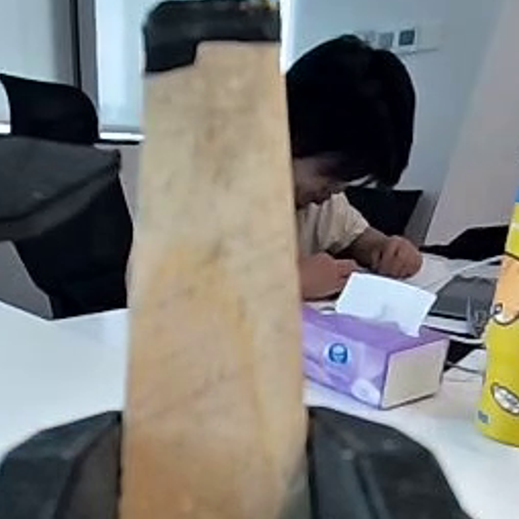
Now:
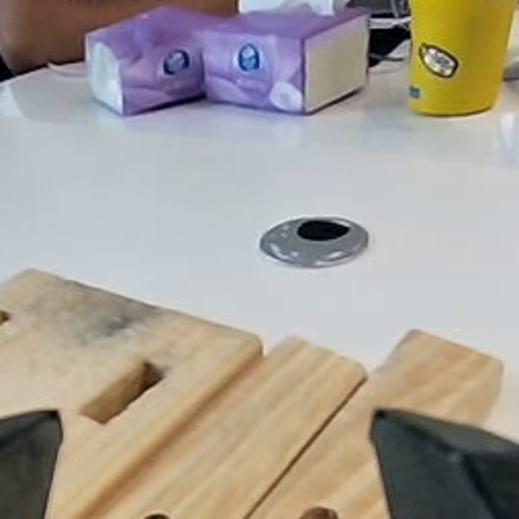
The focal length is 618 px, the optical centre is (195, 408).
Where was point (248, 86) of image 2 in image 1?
[333, 374]
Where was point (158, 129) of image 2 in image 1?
hidden
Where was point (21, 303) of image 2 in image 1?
out of view
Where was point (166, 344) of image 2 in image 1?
out of view
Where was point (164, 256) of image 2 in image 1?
out of view
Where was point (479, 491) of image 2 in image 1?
on the gripper
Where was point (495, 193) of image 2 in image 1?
out of view
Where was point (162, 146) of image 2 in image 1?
hidden
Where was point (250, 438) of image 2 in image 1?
out of view
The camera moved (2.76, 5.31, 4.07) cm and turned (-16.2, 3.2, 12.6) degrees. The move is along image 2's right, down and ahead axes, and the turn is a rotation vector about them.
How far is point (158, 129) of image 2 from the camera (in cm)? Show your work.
Match in image 1: hidden, so can't triangulate
Depth ≈ 54.1 cm
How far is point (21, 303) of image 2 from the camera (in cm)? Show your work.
Match in image 1: out of view, so can't triangulate
Depth ≈ 26.9 cm
